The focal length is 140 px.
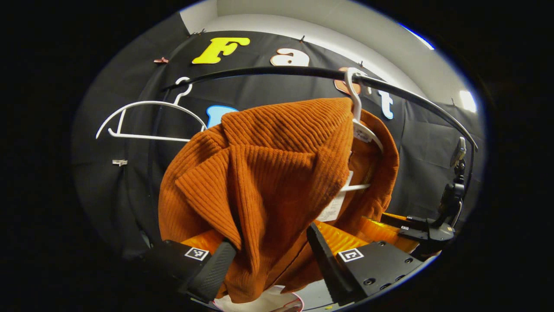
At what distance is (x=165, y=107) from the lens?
525 mm

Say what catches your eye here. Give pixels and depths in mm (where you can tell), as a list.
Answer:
- empty hanger (147, 103)
- white hanger (361, 125)
- black rail (303, 71)
- orange ribbed garment (268, 182): 100 mm

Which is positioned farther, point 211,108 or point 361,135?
point 211,108

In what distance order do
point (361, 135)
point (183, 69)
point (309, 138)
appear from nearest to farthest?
point (309, 138) → point (361, 135) → point (183, 69)

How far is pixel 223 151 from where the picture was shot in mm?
95

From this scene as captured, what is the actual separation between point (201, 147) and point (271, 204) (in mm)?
77

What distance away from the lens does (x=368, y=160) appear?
0.18 meters

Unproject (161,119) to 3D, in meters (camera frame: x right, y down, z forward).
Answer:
(-0.631, -0.240, 0.533)

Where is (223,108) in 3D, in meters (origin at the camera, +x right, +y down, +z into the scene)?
(-0.251, -0.264, 0.575)

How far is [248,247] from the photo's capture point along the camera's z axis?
3.65 inches

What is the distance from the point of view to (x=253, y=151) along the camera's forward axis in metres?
0.09

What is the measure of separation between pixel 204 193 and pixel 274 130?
0.07m

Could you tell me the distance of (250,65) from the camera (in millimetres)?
574

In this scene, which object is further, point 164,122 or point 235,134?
point 164,122

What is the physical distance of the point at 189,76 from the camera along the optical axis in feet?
1.73

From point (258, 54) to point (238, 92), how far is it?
1.057 feet

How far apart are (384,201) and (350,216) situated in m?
0.07

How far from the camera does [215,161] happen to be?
0.09m
